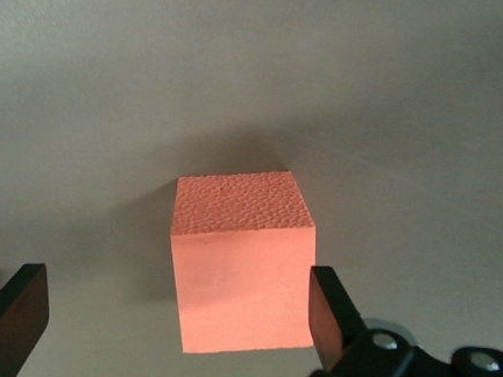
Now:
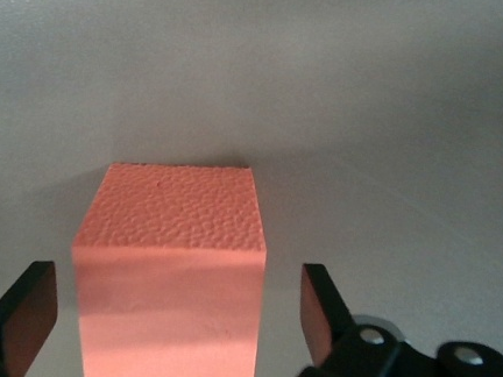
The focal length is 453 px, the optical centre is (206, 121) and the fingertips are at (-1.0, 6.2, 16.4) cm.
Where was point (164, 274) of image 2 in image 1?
[239, 252]
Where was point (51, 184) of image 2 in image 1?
[132, 198]
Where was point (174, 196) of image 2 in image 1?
[236, 196]
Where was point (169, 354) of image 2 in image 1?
[246, 317]
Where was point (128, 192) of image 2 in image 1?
[200, 196]
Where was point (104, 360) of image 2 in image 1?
[196, 326]
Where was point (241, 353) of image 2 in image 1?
[302, 311]
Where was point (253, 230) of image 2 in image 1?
[302, 214]
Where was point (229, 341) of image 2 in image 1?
[293, 302]
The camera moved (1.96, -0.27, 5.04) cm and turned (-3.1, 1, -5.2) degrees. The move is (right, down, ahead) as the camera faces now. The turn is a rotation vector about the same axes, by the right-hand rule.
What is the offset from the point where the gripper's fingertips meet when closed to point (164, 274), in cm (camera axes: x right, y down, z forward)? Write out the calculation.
Match in image 1: (239, 252)
Lens distortion: small
Corrected for the turn = (239, 252) rotated by (3.1, -1, 5.2) degrees = (220, 228)
Disparity in x = 220 − 164 = 56 px
Pixels from centre = 220 − 206 = 14 px
Depth = (focal length × move right − pixels from centre × move ahead) / disparity = (453 × 1.96 − 14 × 5.04) / 56 = (887.88 − 70.56) / 56 = 817.32 / 56 = 14.6 cm
Right of the camera = (x − centre x) × depth / focal length = (164 − 206) × 14.6 / 453 = -1.4 cm
Down from the camera = (y − centre y) × depth / focal length = (274 − 121) × 14.6 / 453 = 4.9 cm
Offset = (right, down, depth) − fingertips = (-1.4, 4.9, 14.6) − (-1.0, 6.2, 16.4) = (-0.4, -1.3, -1.8) cm
Between the fingers? maybe
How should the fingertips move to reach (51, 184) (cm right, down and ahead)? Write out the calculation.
Match in image 1: (132, 198)
Lens distortion: small
Corrected for the turn = (132, 198) rotated by (3.1, -1, 5.2) degrees = (119, 166)
Disparity in x = 119 − 51 = 68 px
Pixels from centre = 119 − 206 = -87 px
Depth = (focal length × move right − pixels from centre × move ahead) / disparity = (453 × 1.96 − (-87) × 5.04) / 68 = (887.88 − (-438.48)) / 68 = 1326.36 / 68 = 19.5 cm
Right of the camera = (x − centre x) × depth / focal length = (51 − 206) × 19.5 / 453 = -6.7 cm
Down from the camera = (y − centre y) × depth / focal length = (184 − 121) × 19.5 / 453 = 2.7 cm
Offset = (right, down, depth) − fingertips = (-6.7, 2.7, 19.5) − (-1.0, 6.2, 16.4) = (-5.7, -3.5, 3.1) cm
Between the fingers? no
